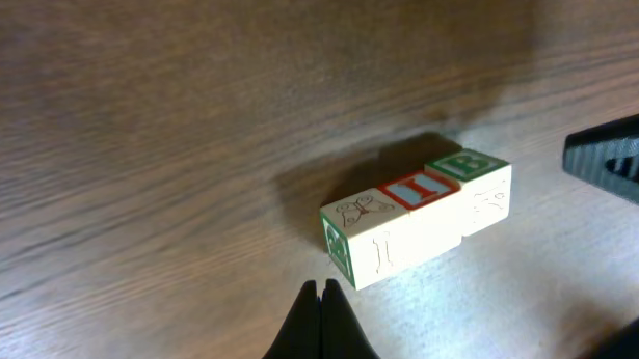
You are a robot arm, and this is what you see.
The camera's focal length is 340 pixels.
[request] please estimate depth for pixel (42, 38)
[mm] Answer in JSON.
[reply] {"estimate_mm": 102}
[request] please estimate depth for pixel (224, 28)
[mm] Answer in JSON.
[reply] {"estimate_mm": 121}
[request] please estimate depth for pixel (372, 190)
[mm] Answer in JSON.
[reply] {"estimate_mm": 166}
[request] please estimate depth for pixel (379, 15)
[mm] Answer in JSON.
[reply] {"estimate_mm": 141}
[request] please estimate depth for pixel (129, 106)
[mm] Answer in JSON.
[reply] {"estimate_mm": 117}
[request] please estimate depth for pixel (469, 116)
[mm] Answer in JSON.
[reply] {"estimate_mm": 180}
